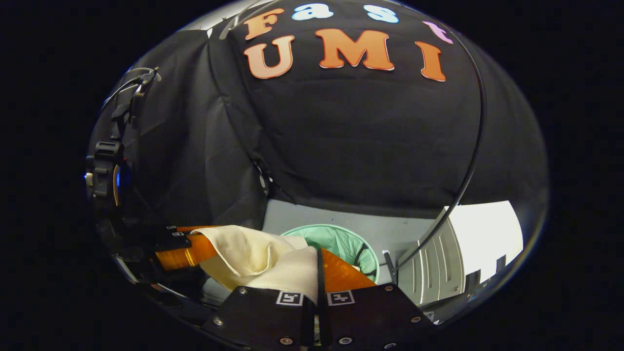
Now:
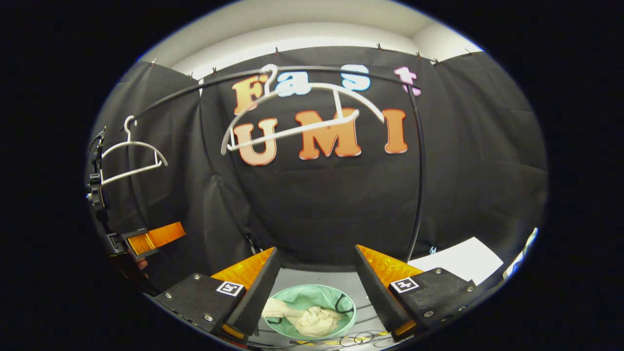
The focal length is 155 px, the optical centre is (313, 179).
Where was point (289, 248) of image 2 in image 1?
[303, 177]
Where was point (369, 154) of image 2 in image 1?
[403, 73]
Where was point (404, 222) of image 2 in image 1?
[436, 160]
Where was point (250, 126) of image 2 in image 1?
[263, 44]
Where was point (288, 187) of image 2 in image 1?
[306, 100]
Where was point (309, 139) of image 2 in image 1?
[332, 49]
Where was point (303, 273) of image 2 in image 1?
[316, 210]
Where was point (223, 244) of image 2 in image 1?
[227, 174]
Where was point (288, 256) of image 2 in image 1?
[301, 187]
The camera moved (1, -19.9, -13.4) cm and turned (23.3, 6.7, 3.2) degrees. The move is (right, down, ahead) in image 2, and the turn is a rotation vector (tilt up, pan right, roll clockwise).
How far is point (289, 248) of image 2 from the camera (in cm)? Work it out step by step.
Match in image 1: (303, 177)
Lens distortion: too large to triangulate
Depth by eye ≈ 105.8 cm
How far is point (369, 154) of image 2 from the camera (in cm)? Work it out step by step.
Match in image 1: (403, 73)
Lens distortion: too large to triangulate
Depth by eye ≈ 85.9 cm
